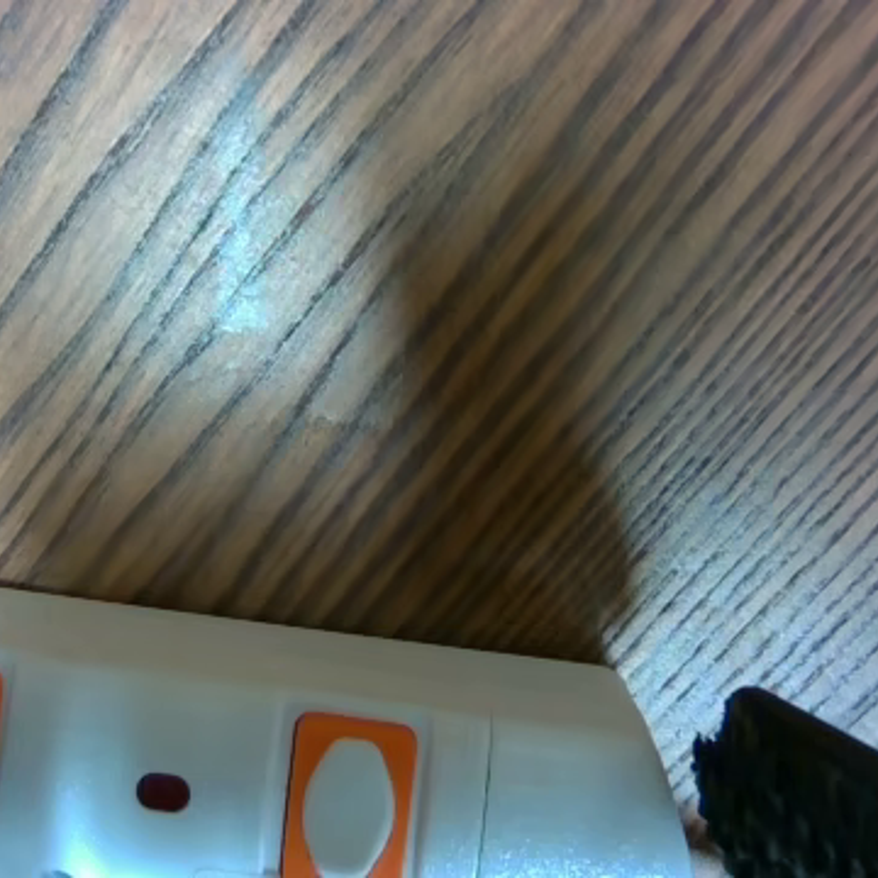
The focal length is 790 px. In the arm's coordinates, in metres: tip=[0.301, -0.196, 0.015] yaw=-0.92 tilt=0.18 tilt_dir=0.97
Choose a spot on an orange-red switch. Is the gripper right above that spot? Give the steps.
Orange-red switch: pixel (352, 786)
Going straight down, the gripper lands at: (337, 702)
Gap right in the image ≈ 0.001 m
Gap up in the image ≈ -0.010 m
Image right, in the arm's axes = (cos(yaw), sin(yaw)) = (cos(-0.92), sin(-0.92)) = (0.606, -0.796)
Image up, in the arm's axes = (-sin(yaw), cos(yaw)) = (0.796, 0.606)
Move = gap right × image right + gap up × image up = 0.001 × (0.606, -0.796) + (-0.010) × (0.796, 0.606) = (-0.007, -0.007) m
Target = tip + move = (0.301, -0.196) + (-0.007, -0.007) = (0.294, -0.203) m
Distance to move = √((-0.007)² + (-0.007)²) = 0.010 m
Lined up (within 0.02 m)? 0.010 < 0.02, so yes
